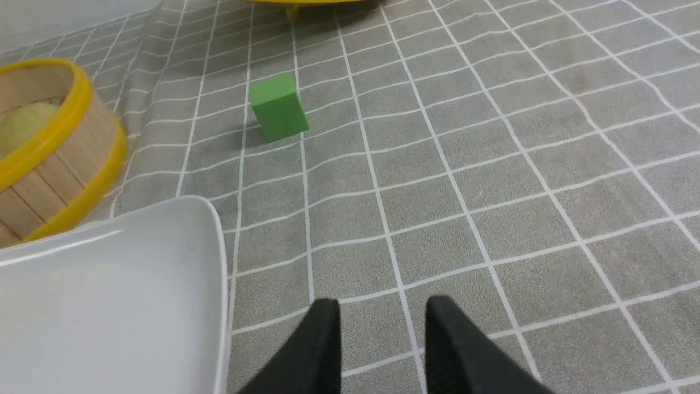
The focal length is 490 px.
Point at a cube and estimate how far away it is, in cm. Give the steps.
Location: (275, 102)
Opposite edges: (269, 79), (286, 136)
Size in the image = √((286 − 269)² + (136 − 79)²) = 59 px
Real size ≈ 4.8 cm
Depth = focal length × real size / size in the image = 490 × 4.8 / 59 = 39.9 cm
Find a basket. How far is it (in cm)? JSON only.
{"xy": [59, 171], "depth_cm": 36.3}
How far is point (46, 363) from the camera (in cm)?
27.7
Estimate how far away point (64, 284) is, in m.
0.317
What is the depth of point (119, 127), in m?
0.448
